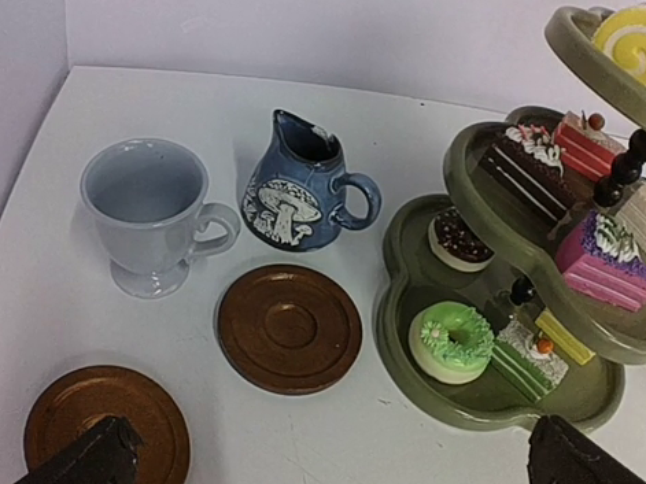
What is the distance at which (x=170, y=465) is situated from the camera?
0.26 metres

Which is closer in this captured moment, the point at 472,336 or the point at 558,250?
the point at 558,250

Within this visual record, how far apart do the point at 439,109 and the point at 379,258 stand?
317mm

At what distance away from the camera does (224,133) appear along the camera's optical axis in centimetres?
49.2

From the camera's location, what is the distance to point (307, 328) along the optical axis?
0.35m

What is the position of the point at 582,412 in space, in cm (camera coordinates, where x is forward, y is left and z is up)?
(34.5, -22.3, -15.2)

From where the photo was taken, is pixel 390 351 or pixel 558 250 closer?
pixel 558 250

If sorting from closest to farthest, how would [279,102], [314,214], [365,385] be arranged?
[365,385] → [314,214] → [279,102]

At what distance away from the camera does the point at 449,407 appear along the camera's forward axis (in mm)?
322

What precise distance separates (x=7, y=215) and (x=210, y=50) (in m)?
0.34

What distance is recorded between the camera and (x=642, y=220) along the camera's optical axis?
301mm

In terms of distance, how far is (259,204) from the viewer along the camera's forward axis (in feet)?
1.28

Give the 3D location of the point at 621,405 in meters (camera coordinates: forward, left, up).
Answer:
(0.364, -0.282, -0.161)

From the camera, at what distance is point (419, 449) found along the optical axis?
0.31 meters

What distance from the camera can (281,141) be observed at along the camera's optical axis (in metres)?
0.37

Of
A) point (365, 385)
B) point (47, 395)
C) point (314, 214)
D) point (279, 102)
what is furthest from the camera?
point (279, 102)

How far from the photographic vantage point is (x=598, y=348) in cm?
23.7

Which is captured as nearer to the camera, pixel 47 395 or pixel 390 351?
pixel 47 395

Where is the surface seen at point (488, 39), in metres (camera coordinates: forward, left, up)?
(0.595, -0.238, 0.288)

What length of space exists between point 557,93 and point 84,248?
72.3 centimetres

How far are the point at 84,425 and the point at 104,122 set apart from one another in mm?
331

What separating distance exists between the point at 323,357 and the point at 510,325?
15.5 centimetres

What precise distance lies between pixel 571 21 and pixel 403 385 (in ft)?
0.89
